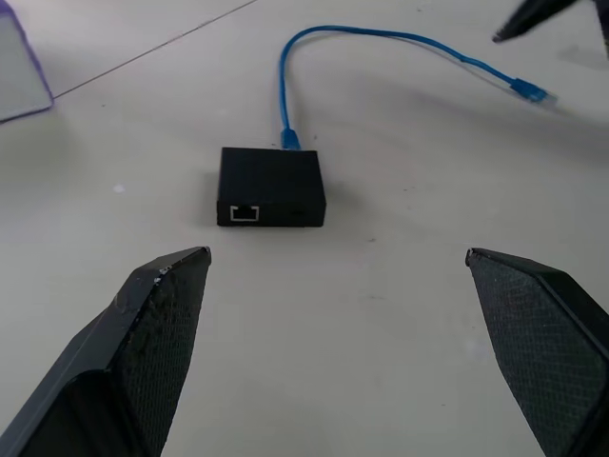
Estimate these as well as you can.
For the small black box, the width is 5.0 centimeters.
The camera is separated from the small black box by 18.1 centimeters.
